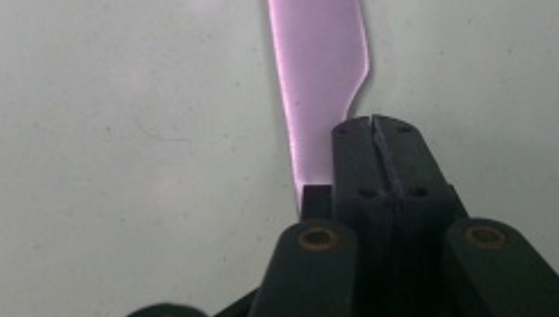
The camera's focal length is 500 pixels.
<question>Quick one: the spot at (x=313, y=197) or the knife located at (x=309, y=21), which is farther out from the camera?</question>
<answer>The knife located at (x=309, y=21) is more distant.</answer>
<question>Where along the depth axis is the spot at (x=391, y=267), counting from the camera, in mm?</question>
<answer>Its depth is about 75 millimeters.</answer>
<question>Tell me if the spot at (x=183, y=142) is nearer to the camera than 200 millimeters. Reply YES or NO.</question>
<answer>YES.</answer>
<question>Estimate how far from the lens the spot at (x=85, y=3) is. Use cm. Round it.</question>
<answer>12 centimeters, roughly.</answer>
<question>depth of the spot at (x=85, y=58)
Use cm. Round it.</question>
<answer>Around 12 centimeters.</answer>
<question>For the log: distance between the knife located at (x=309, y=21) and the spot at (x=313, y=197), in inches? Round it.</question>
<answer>Roughly 2 inches in a straight line.</answer>
